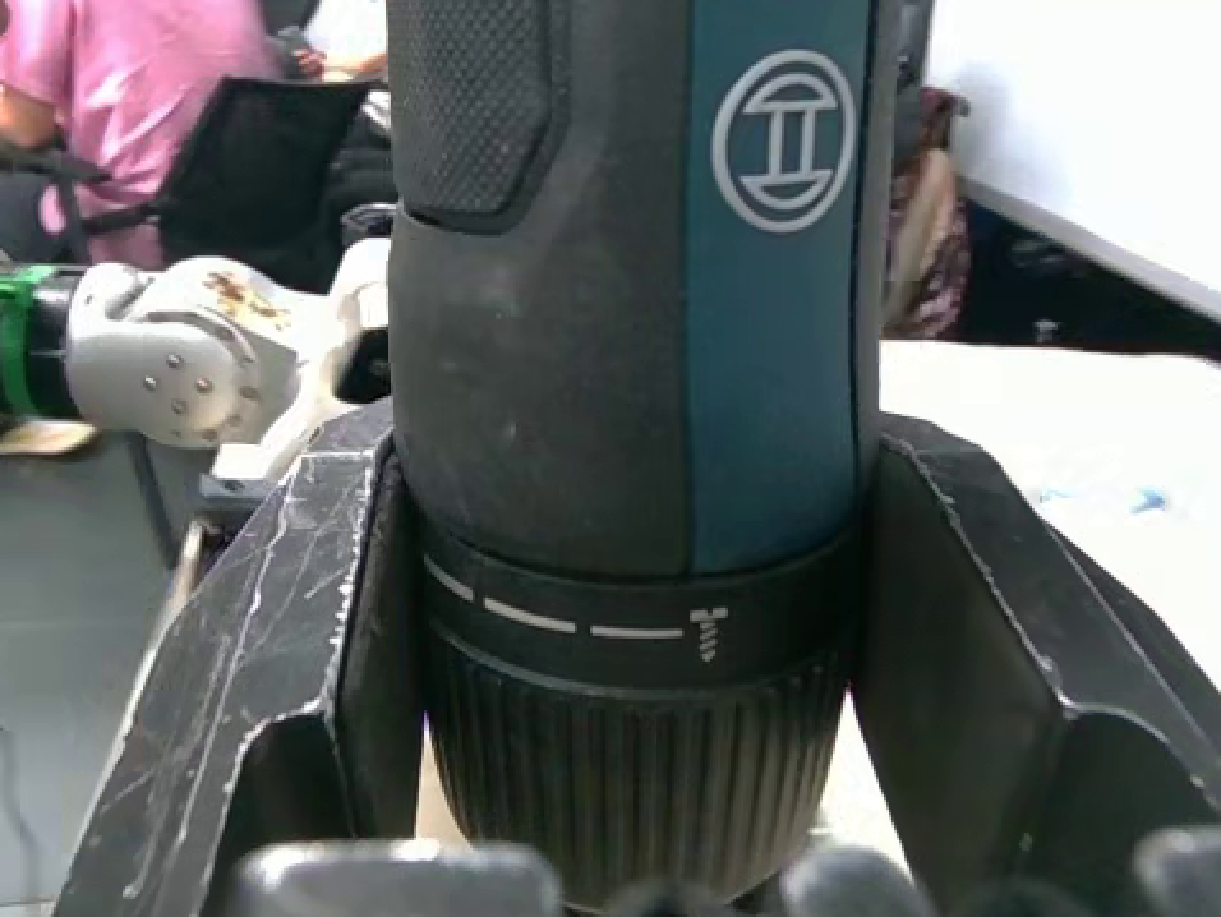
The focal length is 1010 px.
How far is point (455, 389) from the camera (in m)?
0.070
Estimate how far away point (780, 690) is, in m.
0.076
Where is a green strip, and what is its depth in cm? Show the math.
Location: (16, 289)
Edges: (9, 403), (23, 269)
Apparent size = √((23 - 9)² + (403 - 269)²) = 135 px
Real size ≈ 5.0 cm
Distance = focal length · real size / apparent size = 1010 · 5.0 / 135 = 37.4 cm
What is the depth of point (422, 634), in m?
0.080
